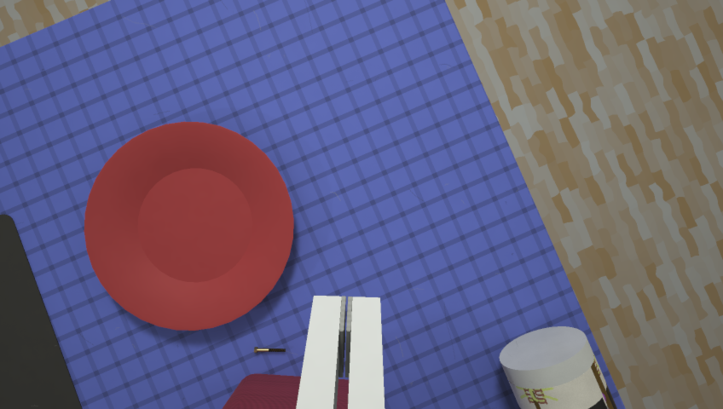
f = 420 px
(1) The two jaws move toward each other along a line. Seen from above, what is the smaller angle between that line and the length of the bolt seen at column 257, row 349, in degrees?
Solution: 1
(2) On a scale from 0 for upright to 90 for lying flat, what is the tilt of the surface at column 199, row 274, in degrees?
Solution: 90
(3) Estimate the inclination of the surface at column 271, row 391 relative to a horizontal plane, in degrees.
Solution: 90
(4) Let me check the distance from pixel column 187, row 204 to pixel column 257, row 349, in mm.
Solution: 141
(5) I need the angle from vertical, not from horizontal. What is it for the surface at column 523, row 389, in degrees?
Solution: 29
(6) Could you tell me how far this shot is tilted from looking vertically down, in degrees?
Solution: 1
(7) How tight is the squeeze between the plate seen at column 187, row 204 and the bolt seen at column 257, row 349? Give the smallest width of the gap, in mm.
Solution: 34
